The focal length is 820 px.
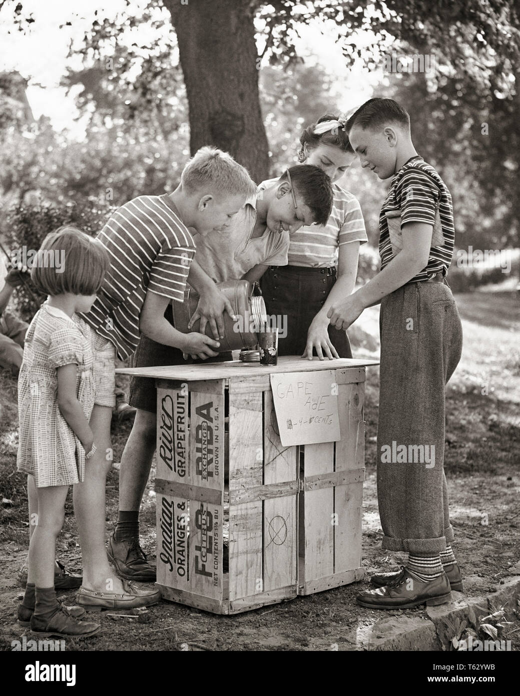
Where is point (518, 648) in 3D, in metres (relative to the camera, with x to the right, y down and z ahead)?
(1.10, 1.28, 3.50)

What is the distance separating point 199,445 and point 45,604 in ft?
2.78

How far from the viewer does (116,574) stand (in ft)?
11.9

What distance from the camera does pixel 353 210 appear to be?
419 centimetres

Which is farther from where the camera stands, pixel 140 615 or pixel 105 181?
pixel 105 181

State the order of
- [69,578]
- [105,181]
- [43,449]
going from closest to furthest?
[43,449]
[69,578]
[105,181]

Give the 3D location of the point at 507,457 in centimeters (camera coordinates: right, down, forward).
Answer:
(215, 96, 714)

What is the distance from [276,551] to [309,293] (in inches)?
51.3

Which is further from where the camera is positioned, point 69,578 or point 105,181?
point 105,181

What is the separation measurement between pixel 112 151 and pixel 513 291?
1682cm

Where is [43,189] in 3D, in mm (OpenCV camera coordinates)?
(-4407, -3229, 16750)

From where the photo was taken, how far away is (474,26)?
8906 millimetres

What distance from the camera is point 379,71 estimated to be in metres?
10.3

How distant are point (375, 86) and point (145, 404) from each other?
19.9m

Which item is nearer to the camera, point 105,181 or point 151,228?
point 151,228

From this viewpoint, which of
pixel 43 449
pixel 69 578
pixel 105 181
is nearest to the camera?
pixel 43 449

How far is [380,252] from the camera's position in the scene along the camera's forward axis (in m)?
3.80

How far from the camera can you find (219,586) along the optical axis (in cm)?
334

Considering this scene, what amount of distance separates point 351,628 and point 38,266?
188 centimetres

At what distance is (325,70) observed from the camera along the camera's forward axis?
2548cm

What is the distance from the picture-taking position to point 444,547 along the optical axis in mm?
3574

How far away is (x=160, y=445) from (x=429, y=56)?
7.68 meters

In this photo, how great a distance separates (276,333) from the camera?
12.3ft
